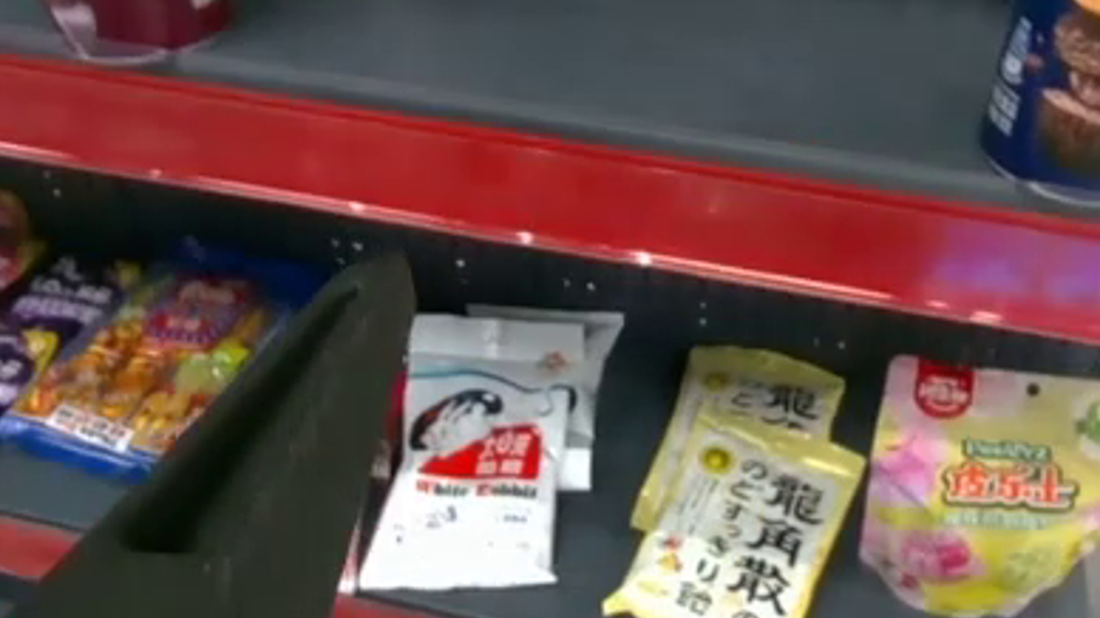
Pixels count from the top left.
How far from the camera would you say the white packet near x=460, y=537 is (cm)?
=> 67.6 cm.
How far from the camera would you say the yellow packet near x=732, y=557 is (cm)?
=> 67.2 cm.
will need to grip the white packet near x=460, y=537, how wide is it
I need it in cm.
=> 11.8 cm.
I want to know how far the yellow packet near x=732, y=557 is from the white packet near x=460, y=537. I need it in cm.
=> 19.7 cm.
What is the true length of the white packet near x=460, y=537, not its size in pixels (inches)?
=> 8.3 in.
